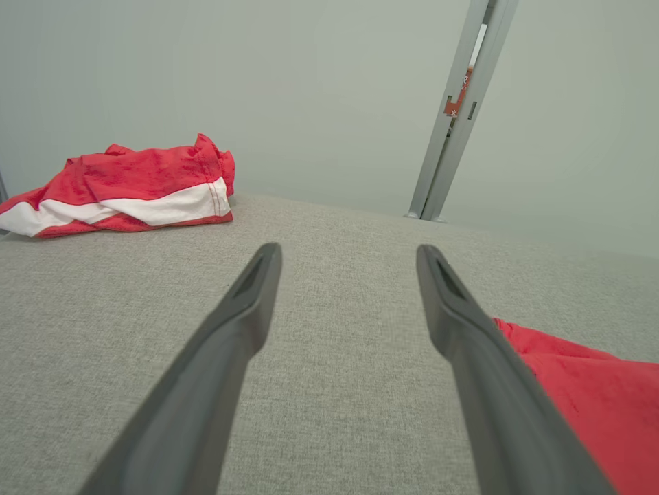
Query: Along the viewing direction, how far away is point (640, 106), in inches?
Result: 24.5 inches.
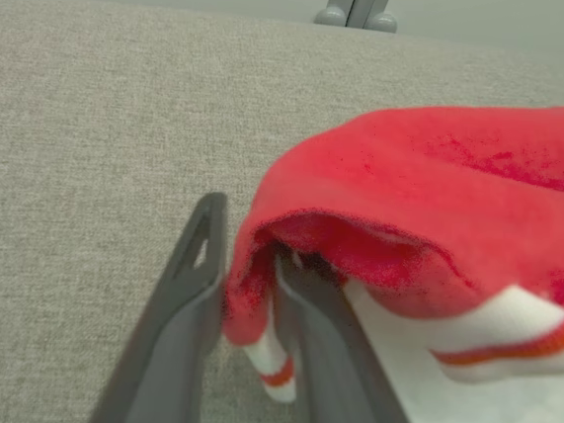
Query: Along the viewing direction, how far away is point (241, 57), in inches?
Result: 9.7 inches.
